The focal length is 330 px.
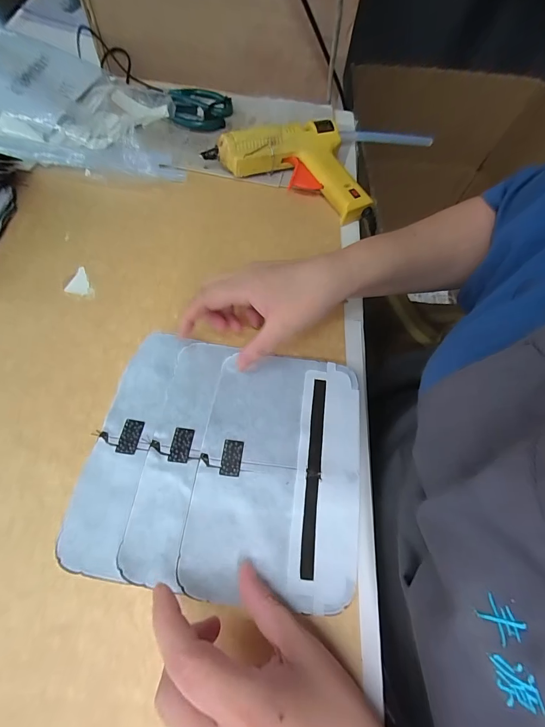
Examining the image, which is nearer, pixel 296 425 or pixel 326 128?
pixel 296 425

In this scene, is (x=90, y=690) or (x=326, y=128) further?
(x=326, y=128)

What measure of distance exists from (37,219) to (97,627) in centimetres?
41.3

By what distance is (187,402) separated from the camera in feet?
0.97

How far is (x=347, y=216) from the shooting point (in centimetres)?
40.5

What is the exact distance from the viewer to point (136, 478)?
26.4 centimetres

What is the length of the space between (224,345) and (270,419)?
8.6 cm

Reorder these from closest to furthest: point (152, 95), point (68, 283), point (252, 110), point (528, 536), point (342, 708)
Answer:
point (528, 536)
point (342, 708)
point (68, 283)
point (152, 95)
point (252, 110)

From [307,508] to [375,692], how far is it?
0.12m

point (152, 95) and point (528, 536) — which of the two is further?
point (152, 95)

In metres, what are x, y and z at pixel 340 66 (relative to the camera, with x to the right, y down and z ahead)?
(0.114, -0.502, 0.563)

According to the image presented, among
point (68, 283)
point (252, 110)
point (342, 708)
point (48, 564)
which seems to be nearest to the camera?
point (342, 708)

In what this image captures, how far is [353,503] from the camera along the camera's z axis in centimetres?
26.8

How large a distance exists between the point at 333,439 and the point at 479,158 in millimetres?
1291

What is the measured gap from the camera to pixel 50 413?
0.28m

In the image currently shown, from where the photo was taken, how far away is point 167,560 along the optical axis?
23.8 centimetres

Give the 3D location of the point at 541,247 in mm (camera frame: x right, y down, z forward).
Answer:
(177, -76, 220)

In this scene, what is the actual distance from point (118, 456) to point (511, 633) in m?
0.26

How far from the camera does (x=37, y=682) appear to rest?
0.21m

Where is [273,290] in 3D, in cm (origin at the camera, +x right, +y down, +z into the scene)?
(0.1, -6.1, 27.8)

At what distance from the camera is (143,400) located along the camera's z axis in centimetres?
29.5

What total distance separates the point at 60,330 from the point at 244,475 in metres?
0.23

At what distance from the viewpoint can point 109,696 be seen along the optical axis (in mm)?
210
